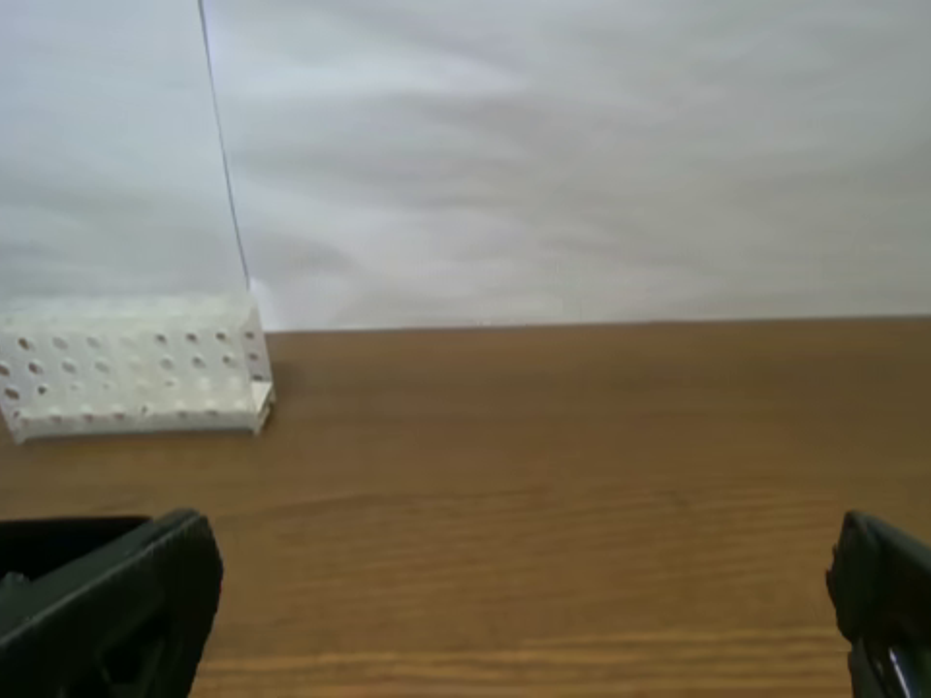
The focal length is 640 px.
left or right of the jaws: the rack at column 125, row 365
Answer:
left
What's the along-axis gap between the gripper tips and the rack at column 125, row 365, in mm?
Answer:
277
